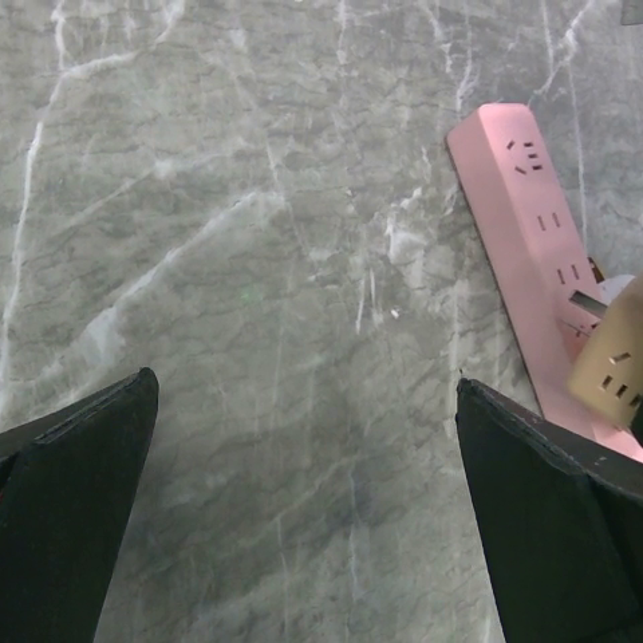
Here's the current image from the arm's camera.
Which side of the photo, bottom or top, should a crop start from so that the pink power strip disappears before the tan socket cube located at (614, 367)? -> top
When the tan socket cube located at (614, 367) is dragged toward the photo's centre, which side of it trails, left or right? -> right
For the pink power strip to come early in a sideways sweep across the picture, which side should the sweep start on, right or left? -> right
